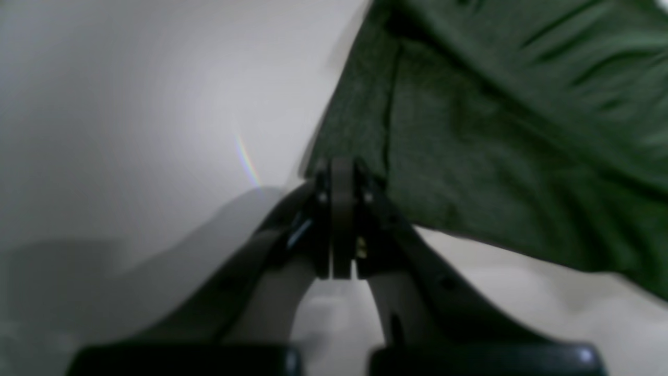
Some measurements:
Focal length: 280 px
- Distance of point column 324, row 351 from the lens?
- Approx. 6.0 inches.
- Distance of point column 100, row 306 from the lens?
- Approx. 5.1 inches.
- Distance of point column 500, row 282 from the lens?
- Approx. 7.3 inches.
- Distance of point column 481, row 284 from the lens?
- Approx. 7.1 inches.
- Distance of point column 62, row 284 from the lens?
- Approx. 5.0 inches.
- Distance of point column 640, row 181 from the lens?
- Approx. 8.8 inches.
